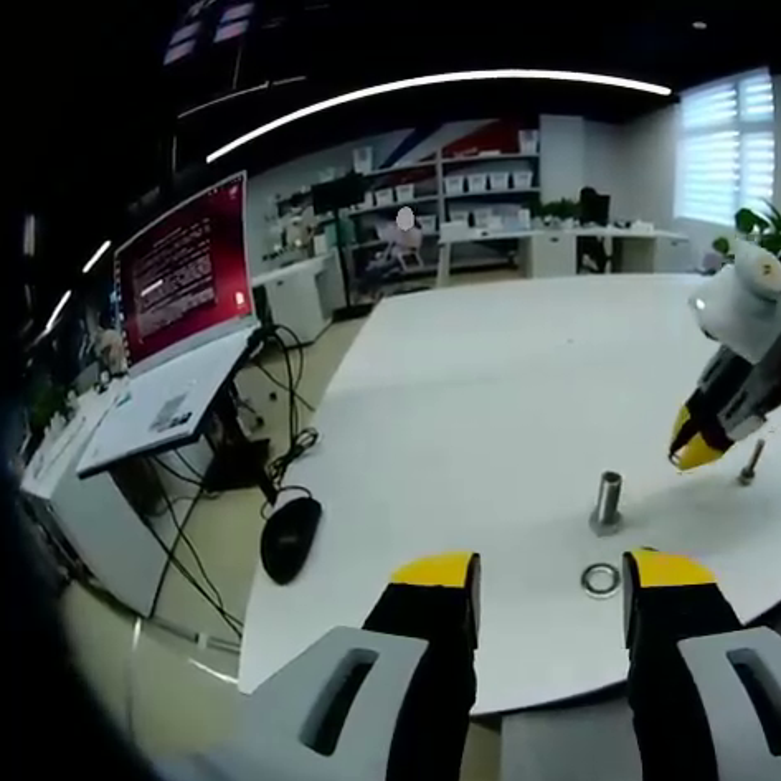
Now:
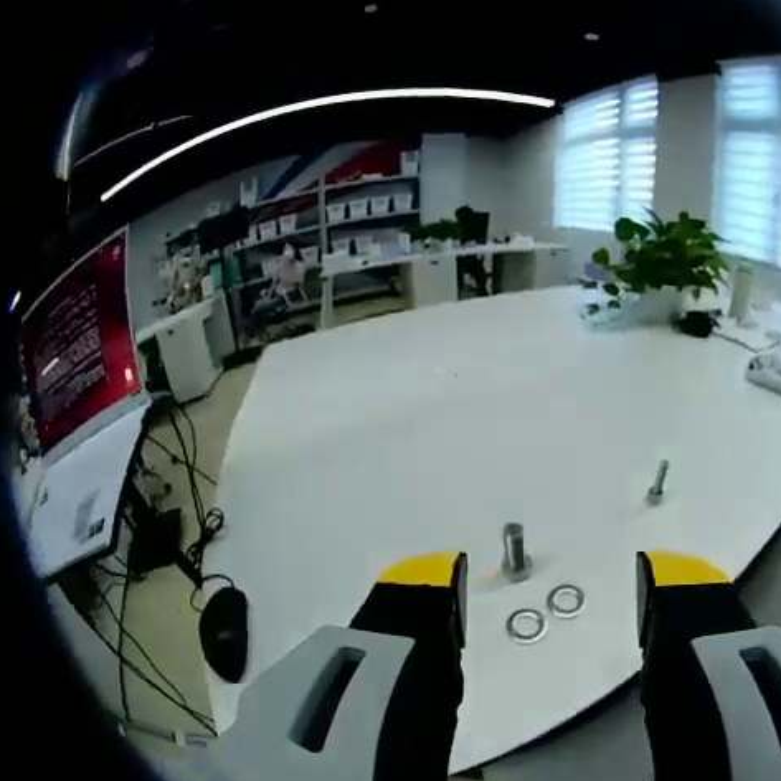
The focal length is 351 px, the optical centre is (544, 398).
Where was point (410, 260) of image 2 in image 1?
[529, 235]
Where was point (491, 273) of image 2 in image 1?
[611, 256]
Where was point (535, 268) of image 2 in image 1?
[655, 255]
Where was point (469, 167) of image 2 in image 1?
[588, 150]
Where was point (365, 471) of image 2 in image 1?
[469, 414]
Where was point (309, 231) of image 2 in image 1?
[427, 201]
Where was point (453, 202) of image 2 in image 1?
[573, 183]
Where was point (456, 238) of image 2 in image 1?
[576, 218]
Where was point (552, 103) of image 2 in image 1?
[668, 91]
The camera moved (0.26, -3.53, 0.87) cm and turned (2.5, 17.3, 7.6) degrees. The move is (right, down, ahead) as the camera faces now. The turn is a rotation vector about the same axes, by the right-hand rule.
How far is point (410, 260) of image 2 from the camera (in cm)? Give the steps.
Match in image 1: (529, 235)
Lens distortion: too large to triangulate
Depth by eye ≈ 278.6 cm
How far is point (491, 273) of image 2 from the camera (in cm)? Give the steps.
Match in image 1: (611, 256)
Lens distortion: too large to triangulate
Depth by eye ≈ 409.8 cm
